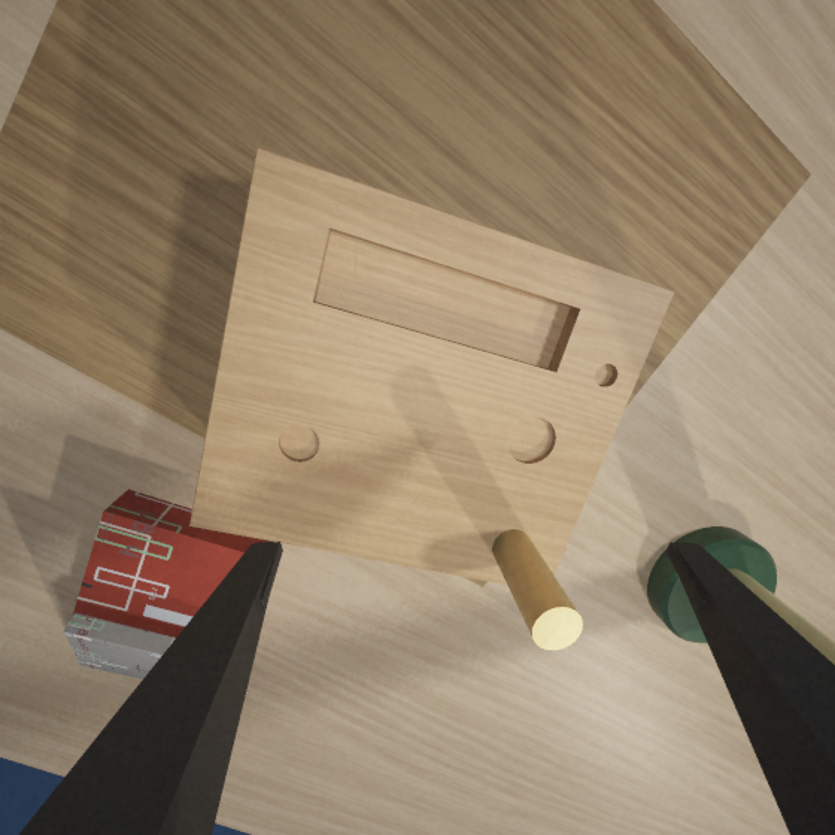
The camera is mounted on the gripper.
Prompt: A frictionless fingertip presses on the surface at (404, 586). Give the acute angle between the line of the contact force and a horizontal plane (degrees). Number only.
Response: 90

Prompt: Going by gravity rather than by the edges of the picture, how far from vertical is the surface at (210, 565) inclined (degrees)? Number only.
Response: 90

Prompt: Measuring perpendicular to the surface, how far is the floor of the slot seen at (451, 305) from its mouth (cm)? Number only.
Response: 1

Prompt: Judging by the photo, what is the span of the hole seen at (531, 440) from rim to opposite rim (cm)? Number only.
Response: 2

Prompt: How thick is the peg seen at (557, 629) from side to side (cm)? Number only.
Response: 2

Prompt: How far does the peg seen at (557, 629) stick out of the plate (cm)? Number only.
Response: 6

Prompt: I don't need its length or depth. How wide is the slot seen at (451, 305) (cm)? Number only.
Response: 3

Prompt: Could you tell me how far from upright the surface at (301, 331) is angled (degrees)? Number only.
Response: 90

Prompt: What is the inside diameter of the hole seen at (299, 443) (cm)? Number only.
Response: 2

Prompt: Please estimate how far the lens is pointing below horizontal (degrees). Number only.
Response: 72

